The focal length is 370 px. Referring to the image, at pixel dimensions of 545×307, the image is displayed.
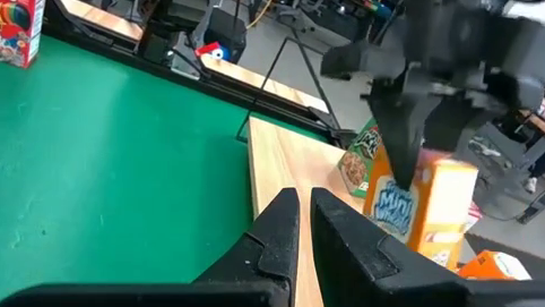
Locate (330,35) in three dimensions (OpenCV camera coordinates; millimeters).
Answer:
(739, -1493, 4644)

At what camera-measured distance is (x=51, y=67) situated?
511 millimetres

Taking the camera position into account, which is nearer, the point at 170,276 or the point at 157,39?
the point at 170,276

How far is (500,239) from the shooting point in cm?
257.8

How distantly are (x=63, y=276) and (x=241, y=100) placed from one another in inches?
17.15

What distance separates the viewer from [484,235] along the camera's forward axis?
252.9 cm

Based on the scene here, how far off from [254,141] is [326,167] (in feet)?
0.377

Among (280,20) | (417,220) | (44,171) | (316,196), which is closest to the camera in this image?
(316,196)

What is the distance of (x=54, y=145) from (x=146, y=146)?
0.103 meters

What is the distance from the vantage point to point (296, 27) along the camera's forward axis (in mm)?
4518

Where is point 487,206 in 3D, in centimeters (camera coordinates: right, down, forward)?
(173.5, 42.7, 294.8)

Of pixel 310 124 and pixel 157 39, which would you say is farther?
pixel 310 124

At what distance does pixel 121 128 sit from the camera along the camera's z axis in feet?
1.566

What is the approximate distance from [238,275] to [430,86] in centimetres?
24.7

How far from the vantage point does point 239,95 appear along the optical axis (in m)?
0.676

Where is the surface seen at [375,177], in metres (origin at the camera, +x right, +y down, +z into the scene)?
(0.091, 0.021, 0.323)

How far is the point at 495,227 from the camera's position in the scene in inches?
107.41

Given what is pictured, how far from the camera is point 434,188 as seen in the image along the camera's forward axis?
0.900 feet

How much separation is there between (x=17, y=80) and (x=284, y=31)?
13.392ft

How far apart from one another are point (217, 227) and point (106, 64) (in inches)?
13.42

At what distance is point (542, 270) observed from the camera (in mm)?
2485

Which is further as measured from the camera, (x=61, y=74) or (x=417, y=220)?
(x=61, y=74)

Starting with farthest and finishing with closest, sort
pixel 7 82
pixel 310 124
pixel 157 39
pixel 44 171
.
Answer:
pixel 310 124, pixel 157 39, pixel 7 82, pixel 44 171
